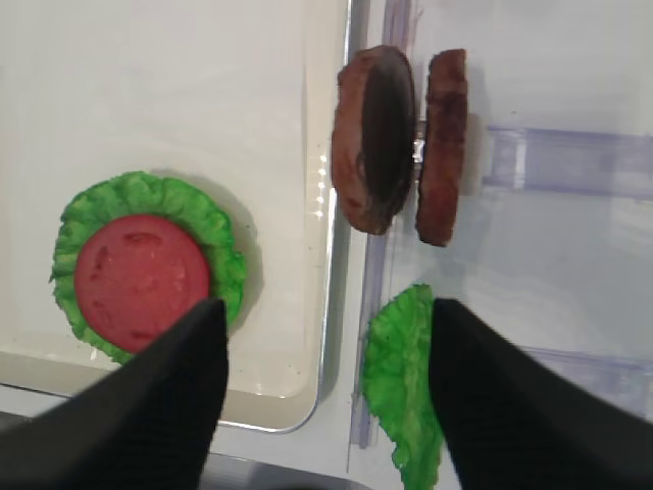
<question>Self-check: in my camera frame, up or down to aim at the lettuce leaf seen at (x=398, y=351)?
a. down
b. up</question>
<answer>a</answer>
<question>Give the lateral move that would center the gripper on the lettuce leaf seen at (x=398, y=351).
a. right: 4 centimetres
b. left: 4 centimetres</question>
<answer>a</answer>
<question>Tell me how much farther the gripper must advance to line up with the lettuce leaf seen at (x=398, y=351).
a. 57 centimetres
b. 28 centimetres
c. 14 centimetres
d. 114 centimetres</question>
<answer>c</answer>
